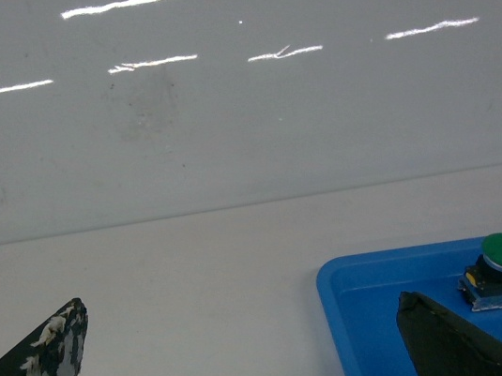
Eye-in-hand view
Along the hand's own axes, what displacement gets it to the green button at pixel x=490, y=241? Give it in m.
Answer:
0.235 meters to the right, 0.110 meters down, 0.201 meters forward
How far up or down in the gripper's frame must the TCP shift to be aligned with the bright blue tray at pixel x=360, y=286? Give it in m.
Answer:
0.191 meters down
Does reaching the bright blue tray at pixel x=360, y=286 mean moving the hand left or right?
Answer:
Right
